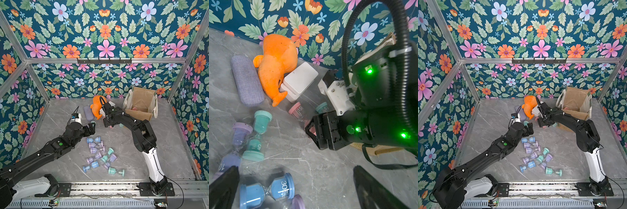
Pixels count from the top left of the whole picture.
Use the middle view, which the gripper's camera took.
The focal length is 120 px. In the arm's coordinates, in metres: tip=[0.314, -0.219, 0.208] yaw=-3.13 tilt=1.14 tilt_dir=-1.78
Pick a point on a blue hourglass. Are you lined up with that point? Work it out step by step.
Blue hourglass: at (266, 190)
Going straight down, the gripper lands at: (259, 184)
Gap right in the picture: about 0.016 m
Gap up in the picture: about -0.007 m
Picture right, in the arm's axes = (cos(yaw), sin(yaw)) = (cos(-3.13), sin(-3.13)) = (-1.000, -0.012)
Picture up, in the arm's axes = (-sin(yaw), cos(yaw)) = (0.012, -1.000)
Move = gap right * picture right + gap up * picture up = 0.016 * (-1.000, -0.012) + (-0.007) * (0.012, -1.000) = (-0.016, 0.007) m
Target = tip + move = (0.314, -0.219) + (-0.016, 0.007) = (0.298, -0.212) m
Length of the move = sqrt((-0.016)^2 + 0.007^2) = 0.017 m
Lined up (within 0.02 m)? 0.017 < 0.02, so yes
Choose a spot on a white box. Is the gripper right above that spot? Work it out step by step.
White box: at (299, 80)
Going straight down, the gripper lands at: (259, 184)
Gap right in the picture: about 0.067 m
Gap up in the picture: about 0.257 m
Picture right, in the arm's axes = (cos(yaw), sin(yaw)) = (cos(-3.13), sin(-3.13)) = (-1.000, -0.012)
Picture up, in the arm's axes = (-sin(yaw), cos(yaw)) = (0.012, -1.000)
Move = gap right * picture right + gap up * picture up = 0.067 * (-1.000, -0.012) + 0.257 * (0.012, -1.000) = (-0.064, -0.258) m
Target = tip + move = (0.314, -0.219) + (-0.064, -0.258) = (0.250, -0.477) m
Length of the move = sqrt((-0.064)^2 + (-0.258)^2) = 0.266 m
Lined up (within 0.02 m)? 0.266 >= 0.02, so no
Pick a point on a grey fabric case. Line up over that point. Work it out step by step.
Grey fabric case: at (247, 81)
Going straight down, the gripper lands at: (259, 184)
Gap right in the picture: about -0.074 m
Gap up in the picture: about 0.208 m
Picture right, in the arm's axes = (cos(yaw), sin(yaw)) = (cos(-3.13), sin(-3.13)) = (-1.000, -0.012)
Picture up, in the arm's axes = (-sin(yaw), cos(yaw)) = (0.012, -1.000)
Move = gap right * picture right + gap up * picture up = -0.074 * (-1.000, -0.012) + 0.208 * (0.012, -1.000) = (0.076, -0.207) m
Target = tip + move = (0.314, -0.219) + (0.076, -0.207) = (0.390, -0.426) m
Length of the move = sqrt(0.076^2 + (-0.207)^2) = 0.221 m
Lined up before moving (within 0.02 m)? 0.221 >= 0.02, so no
